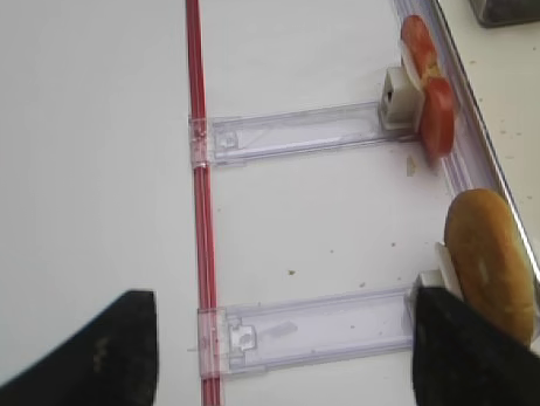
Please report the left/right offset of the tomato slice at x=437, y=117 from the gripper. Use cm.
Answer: 9.2 right
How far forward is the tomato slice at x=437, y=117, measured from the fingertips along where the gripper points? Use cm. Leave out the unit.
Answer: 22.5
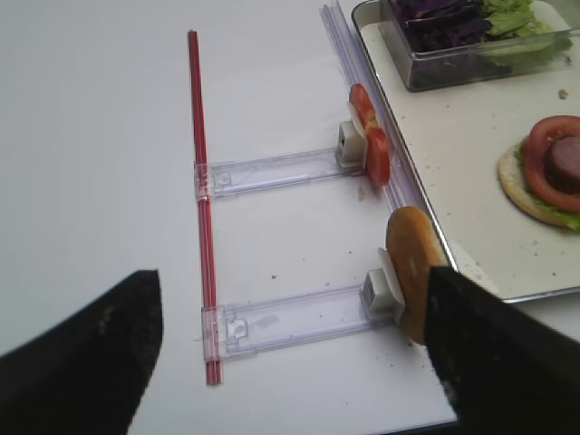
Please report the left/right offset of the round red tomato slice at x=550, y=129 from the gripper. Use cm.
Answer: 22.3 right
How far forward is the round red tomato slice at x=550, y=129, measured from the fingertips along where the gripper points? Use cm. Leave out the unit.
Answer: 27.1
